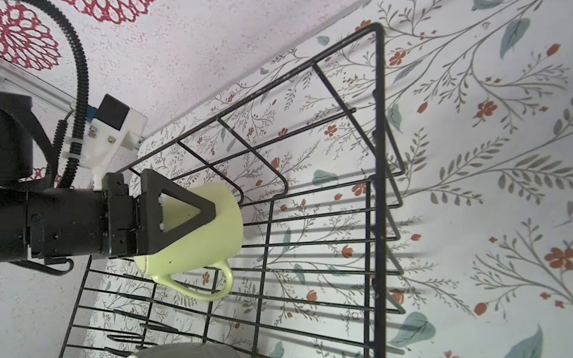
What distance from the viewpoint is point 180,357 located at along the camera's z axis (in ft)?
0.811

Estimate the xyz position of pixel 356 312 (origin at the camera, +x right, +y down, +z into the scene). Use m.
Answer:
(0.058, 0.108, 0.277)

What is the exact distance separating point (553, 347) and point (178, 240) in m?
0.248

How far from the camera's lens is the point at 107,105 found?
0.834 feet

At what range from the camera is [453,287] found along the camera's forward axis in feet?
0.803

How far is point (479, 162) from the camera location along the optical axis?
10.62 inches

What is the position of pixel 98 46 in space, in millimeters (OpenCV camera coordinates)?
(-362, -238, 556)

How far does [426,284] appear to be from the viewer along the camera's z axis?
0.839ft

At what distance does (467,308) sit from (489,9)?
23.8cm

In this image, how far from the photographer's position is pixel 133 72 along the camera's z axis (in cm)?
60.9

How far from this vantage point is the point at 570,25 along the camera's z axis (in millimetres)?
274

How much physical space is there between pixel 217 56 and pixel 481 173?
0.454m

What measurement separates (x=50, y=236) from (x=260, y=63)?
0.434 meters

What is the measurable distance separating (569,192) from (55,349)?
0.862 meters

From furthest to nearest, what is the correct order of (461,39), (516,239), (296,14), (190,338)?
(296,14)
(190,338)
(461,39)
(516,239)

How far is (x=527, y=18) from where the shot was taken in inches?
11.60

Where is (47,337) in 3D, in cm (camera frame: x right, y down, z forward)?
(-53.8, 33.5, 58.5)

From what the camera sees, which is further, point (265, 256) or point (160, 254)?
point (265, 256)

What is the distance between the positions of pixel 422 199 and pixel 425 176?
0.064 feet

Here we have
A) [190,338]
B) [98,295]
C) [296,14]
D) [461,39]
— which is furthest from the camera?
[98,295]

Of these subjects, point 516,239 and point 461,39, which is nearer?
point 516,239

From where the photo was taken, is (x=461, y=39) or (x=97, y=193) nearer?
(x=97, y=193)

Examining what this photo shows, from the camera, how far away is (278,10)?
0.490 meters
